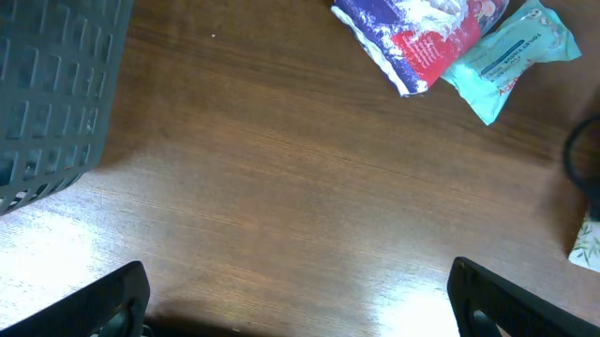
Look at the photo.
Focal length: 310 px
> What planar move lines the claw up with the mint-green soft packet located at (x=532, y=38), no forward motion? Use m.
right 0.234, then up 0.057
> How far away along the pointing direction is the mint-green soft packet from the gripper fingertips? Use m. Just the number.
0.262
